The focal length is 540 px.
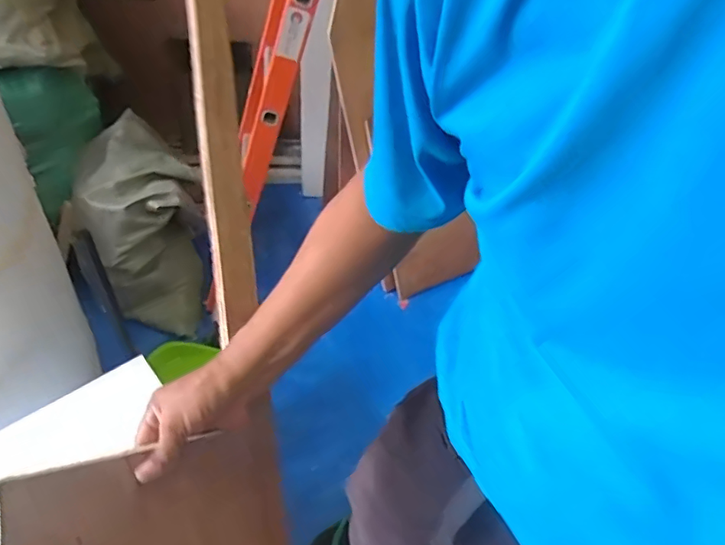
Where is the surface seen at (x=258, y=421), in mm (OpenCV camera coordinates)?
(-107, 153, 557)

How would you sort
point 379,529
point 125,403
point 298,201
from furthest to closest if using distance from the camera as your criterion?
point 298,201 → point 125,403 → point 379,529

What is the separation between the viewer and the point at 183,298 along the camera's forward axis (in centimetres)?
165.3

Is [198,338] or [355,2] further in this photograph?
[198,338]

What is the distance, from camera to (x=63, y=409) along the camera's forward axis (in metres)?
1.027

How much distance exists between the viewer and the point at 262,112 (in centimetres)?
116.9

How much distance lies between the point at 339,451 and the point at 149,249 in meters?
0.775

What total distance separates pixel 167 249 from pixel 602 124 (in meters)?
1.544

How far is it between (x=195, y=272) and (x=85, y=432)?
68.8 centimetres

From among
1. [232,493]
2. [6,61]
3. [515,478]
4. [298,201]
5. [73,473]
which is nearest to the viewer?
[515,478]

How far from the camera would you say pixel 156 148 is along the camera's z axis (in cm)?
167.7

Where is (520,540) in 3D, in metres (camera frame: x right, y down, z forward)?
(0.122, 0.206, 0.417)

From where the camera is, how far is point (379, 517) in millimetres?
673

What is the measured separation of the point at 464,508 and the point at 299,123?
5.434 feet

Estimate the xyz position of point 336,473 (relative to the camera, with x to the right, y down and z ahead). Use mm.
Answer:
(-66, 499, 1344)

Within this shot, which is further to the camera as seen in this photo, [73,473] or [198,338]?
[198,338]

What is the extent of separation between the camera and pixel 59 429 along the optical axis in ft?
3.379

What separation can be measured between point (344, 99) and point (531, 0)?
1.347 m

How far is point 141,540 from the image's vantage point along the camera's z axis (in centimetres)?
48.6

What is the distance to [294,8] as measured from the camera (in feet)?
3.281

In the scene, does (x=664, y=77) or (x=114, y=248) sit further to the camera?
(x=114, y=248)

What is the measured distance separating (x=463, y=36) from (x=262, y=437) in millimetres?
453

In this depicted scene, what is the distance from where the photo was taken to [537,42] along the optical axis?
0.213 m
